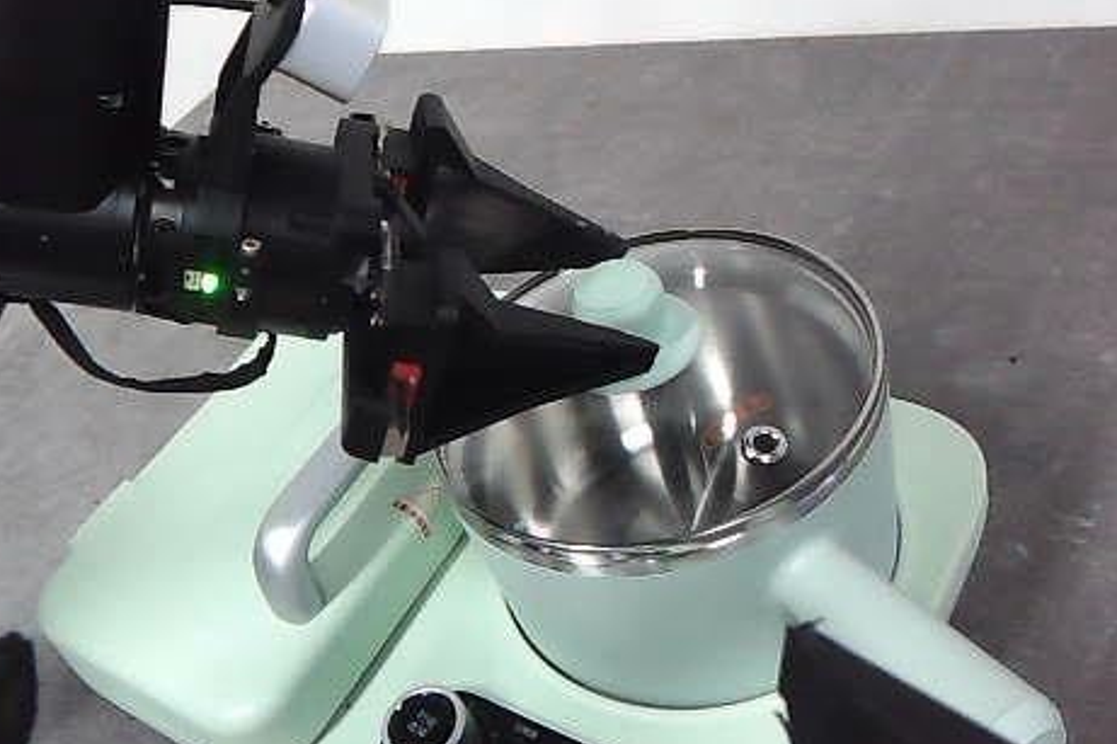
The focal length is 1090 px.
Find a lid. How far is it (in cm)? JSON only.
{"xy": [771, 381], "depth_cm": 37.5}
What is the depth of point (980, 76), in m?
0.667
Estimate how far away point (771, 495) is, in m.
0.334
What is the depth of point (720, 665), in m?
0.365
